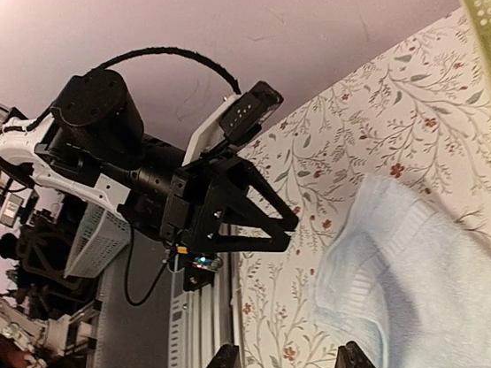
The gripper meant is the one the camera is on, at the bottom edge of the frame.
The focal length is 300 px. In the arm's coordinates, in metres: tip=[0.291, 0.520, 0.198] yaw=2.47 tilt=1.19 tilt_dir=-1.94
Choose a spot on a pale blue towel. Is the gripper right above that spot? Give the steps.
Pale blue towel: at (405, 287)
Spot straight below the gripper: (421, 366)
Error right in the image ~ -0.003 m
Error up in the image ~ 0.074 m
Image right, in the arm's axes = (cos(yaw), sin(yaw)) = (cos(2.47), sin(2.47)) = (-0.783, 0.622)
Image up, in the arm's axes = (-sin(yaw), cos(yaw)) = (-0.622, -0.783)
Move = error right * image right + error up * image up = -0.003 * (-0.783, 0.622) + 0.074 * (-0.622, -0.783) = (-0.044, -0.060) m
New position = tip + move = (0.291, 0.520) + (-0.044, -0.060) = (0.247, 0.460) m
Length of the move = sqrt((-0.044)**2 + (-0.060)**2) = 0.074 m
Lined up (within 0.02 m)? 0.074 >= 0.02, so no
